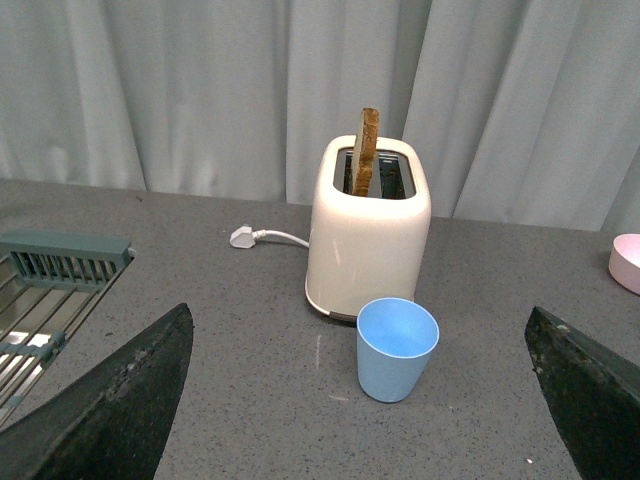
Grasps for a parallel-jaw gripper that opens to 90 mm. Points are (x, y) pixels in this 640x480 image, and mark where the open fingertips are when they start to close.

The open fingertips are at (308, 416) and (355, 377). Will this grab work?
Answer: No

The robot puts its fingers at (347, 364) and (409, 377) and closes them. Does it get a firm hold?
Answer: No

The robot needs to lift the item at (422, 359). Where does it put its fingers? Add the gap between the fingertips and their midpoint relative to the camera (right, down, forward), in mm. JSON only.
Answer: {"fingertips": [[346, 347], [420, 389]], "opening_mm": 80, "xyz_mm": [60, 116, 380]}

